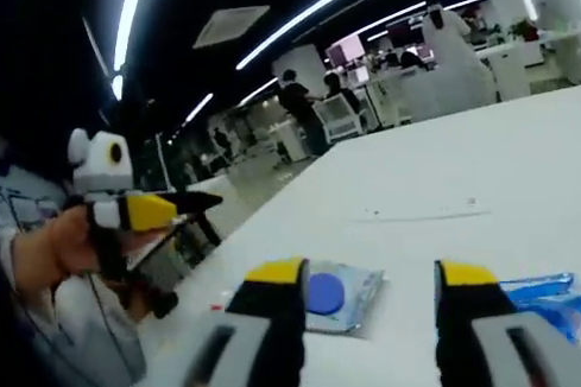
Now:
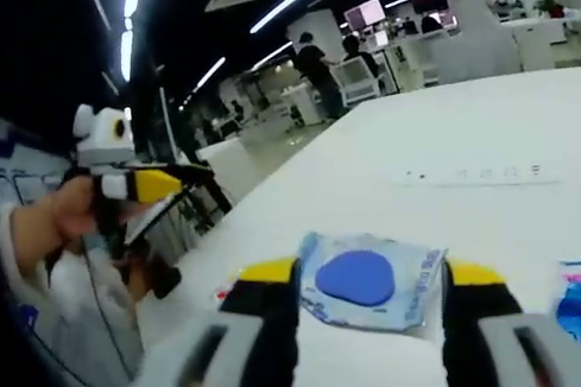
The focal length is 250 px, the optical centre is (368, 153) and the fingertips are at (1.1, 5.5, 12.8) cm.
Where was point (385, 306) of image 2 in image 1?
[336, 314]
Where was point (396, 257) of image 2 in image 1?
[346, 277]
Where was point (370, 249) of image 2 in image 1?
[327, 272]
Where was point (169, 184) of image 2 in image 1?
[164, 210]
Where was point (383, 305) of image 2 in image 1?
[334, 314]
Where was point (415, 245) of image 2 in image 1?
[359, 268]
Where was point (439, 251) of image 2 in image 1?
[376, 272]
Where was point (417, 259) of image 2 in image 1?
[361, 278]
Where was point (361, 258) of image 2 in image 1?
[321, 279]
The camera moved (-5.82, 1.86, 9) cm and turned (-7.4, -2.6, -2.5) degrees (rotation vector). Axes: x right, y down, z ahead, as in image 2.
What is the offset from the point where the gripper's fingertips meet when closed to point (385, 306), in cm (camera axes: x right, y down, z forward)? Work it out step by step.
Same point in image 1: (336, 314)
Lens distortion: too large to triangulate
Depth by eye ≈ 22.9 cm
Right of the camera ≈ 1.8 cm
Down from the camera ≈ 16.4 cm
Offset = (right, down, depth) − fingertips = (1.8, 16.4, 22.9) − (1.1, 5.5, 12.8) = (0.7, 10.9, 10.1) cm
Between the fingers? no
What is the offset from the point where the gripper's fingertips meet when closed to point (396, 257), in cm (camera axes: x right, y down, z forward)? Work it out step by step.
Same point in image 1: (346, 277)
Lens distortion: too large to triangulate
Depth by eye ≈ 28.2 cm
Right of the camera ≈ 3.4 cm
Down from the camera ≈ 12.5 cm
Offset = (right, down, depth) − fingertips = (3.4, 12.5, 28.2) − (1.1, 5.5, 12.8) = (2.3, 7.0, 15.4) cm
Between the fingers? no
